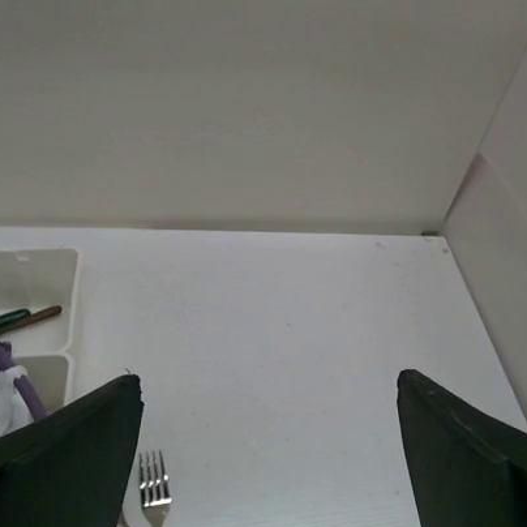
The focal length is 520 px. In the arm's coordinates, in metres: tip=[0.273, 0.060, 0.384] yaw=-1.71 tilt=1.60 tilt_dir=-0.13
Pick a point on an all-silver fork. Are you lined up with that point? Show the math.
All-silver fork: at (155, 496)
Spot straight below the gripper: below the image
Offset right in the image ~ -0.077 m
Offset up in the image ~ 0.110 m
Image right, in the arm's axes = (cos(yaw), sin(yaw)) = (cos(-1.71), sin(-1.71)) = (-0.139, -0.990)
Image up, in the arm's axes = (-sin(yaw), cos(yaw)) = (0.990, -0.139)
Move = offset right * image right + offset up * image up = -0.077 * (-0.139, -0.990) + 0.110 * (0.990, -0.139) = (0.120, 0.061) m
Goal = tip + move = (0.273, 0.060) + (0.120, 0.061) = (0.393, 0.121) m
Length of the move = sqrt(0.120**2 + 0.061**2) = 0.135 m
Lined up (within 0.02 m)? 0.135 >= 0.02, so no
